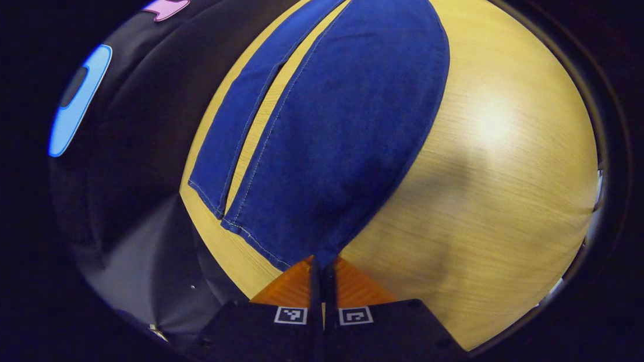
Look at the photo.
Which of these is closer to the viewer: point (360, 80) or point (446, 85)?
[a] point (360, 80)
[b] point (446, 85)
b
Which of these is closer to the viewer: point (216, 282) or point (312, 245)?
[a] point (312, 245)
[b] point (216, 282)
a
Which of these is closer to the viewer: point (421, 155) or point (324, 56)?
[a] point (421, 155)
[b] point (324, 56)
a
How far is point (431, 292) from me, looking through this camera?
[a] 39.4 cm
[b] 23.8 cm
[c] 8.7 cm
[d] 14.4 cm
c
Point (216, 282) from point (446, 85), distance?
[a] 36.1 cm
[b] 56.5 cm
b
Length of the straight line joining point (421, 155) and point (312, 245)?
[a] 27.7 cm
[b] 17.8 cm
[c] 7.3 cm
[d] 11.4 cm
d
